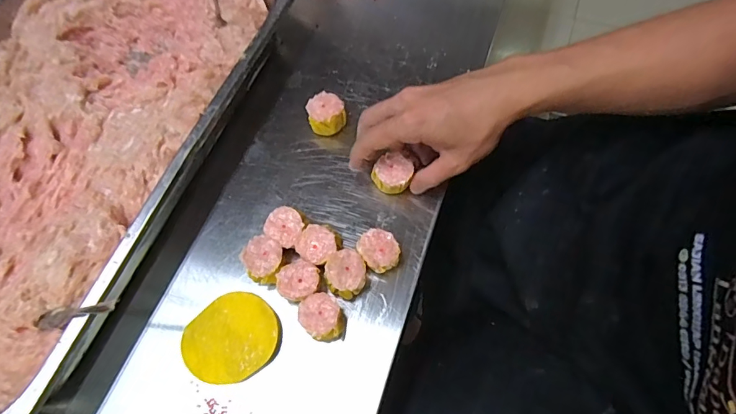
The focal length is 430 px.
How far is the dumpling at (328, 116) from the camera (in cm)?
46.3
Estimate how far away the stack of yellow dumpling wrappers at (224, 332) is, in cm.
37.9
